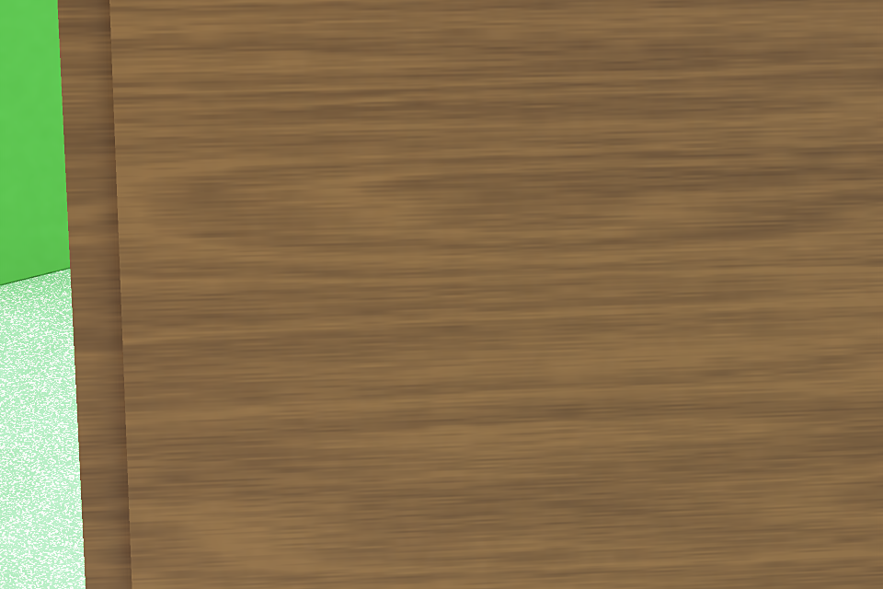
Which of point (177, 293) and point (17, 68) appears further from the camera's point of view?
point (17, 68)

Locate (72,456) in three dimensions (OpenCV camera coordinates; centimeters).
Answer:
(-40.0, 17.6, 251.0)

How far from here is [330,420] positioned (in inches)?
14.57

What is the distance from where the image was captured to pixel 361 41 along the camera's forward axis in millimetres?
345

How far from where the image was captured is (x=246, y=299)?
36.0cm

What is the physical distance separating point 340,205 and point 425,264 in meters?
0.017

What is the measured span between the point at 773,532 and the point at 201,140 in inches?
4.67

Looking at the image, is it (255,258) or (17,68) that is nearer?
(255,258)

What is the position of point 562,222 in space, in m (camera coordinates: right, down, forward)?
(0.019, -0.011, 0.361)

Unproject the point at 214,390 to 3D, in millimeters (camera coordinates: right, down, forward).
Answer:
(-36, 15, 365)

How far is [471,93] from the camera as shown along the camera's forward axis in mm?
350

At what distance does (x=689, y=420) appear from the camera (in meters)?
0.378

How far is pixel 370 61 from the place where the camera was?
34.6cm

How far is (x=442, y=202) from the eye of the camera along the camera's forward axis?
35.7cm

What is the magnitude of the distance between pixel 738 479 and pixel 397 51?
0.095m

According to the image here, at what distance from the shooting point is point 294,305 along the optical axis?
36.1cm

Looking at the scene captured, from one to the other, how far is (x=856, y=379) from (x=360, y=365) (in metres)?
0.082

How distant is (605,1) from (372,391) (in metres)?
0.073

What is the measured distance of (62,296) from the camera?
9.474 ft
